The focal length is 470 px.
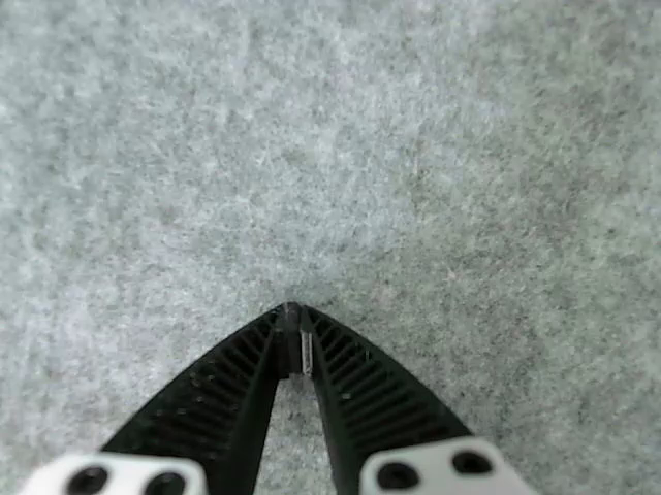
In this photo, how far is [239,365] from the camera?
0.102 m

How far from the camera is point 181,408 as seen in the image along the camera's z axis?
8.7 cm

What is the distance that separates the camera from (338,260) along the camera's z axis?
0.384 ft

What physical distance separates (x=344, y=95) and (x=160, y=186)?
50 mm

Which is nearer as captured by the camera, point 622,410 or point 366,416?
point 366,416

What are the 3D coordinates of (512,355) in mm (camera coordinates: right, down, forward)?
(49, 29, 120)

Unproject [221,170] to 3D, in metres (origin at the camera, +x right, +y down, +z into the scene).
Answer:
(-0.024, -0.017, 0.115)

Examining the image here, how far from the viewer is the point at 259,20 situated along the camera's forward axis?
111 mm

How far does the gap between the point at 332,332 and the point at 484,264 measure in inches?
1.66

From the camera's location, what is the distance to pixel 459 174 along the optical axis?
11.5 centimetres

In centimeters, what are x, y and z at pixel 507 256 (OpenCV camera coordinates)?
(4.7, 0.4, 11.7)

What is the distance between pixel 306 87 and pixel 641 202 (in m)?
0.087

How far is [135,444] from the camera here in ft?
0.259

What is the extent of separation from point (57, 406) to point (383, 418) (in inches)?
3.45

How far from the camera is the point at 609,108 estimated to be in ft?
0.371

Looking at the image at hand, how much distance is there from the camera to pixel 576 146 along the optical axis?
0.374ft

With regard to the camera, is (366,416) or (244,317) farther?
(244,317)

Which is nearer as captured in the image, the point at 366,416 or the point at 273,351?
the point at 366,416

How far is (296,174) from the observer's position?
115mm

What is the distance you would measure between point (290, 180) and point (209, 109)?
0.085 feet

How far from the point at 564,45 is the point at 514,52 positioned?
0.46 inches
